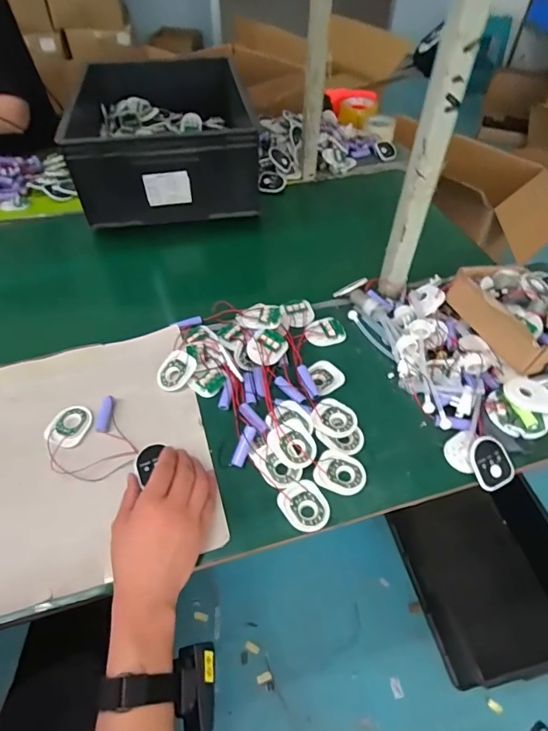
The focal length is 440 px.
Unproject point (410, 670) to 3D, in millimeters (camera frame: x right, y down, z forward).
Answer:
(334, 744, 1082)

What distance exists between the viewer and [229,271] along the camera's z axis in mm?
1011

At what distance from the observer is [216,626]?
1.12 m

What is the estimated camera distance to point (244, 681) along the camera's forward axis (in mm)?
1060

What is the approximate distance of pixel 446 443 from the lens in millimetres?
553

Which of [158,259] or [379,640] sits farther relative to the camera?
[379,640]

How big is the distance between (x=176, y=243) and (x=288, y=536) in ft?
2.19

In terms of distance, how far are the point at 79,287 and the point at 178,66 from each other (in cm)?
57.9

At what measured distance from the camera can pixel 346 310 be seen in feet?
2.36

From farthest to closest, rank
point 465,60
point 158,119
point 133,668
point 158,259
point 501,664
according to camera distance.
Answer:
point 158,119
point 501,664
point 158,259
point 465,60
point 133,668

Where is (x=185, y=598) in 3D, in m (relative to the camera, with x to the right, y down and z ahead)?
(-0.233, 0.610, 1.163)

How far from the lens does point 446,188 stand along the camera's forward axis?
1.42m

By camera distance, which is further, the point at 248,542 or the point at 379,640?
the point at 379,640

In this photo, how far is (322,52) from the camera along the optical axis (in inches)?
34.82

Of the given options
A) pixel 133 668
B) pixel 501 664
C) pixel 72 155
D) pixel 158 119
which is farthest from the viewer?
pixel 158 119

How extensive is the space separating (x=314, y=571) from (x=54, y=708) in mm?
767

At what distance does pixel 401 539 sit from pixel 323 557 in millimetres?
226

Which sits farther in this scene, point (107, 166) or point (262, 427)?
point (107, 166)

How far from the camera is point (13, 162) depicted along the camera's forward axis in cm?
105.9

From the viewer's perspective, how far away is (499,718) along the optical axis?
1.04m

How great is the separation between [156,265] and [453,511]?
1.03 metres

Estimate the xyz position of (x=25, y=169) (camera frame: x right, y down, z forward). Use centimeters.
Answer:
(-60.1, -47.4, 107.3)

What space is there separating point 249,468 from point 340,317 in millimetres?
294
